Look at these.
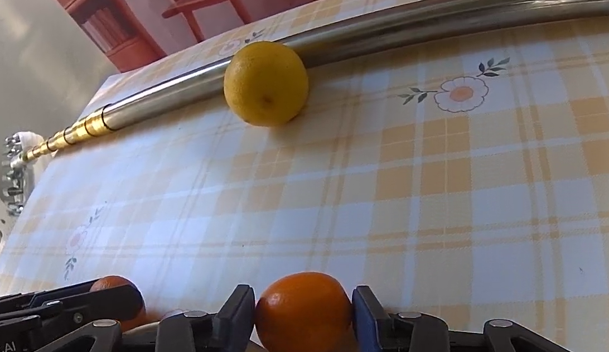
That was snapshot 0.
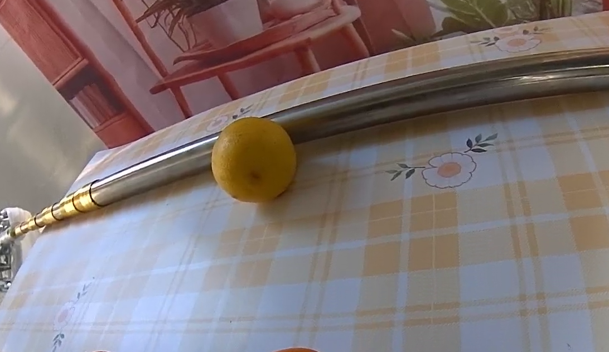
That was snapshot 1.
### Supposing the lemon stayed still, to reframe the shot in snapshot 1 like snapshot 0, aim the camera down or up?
down

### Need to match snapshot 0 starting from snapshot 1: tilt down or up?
down

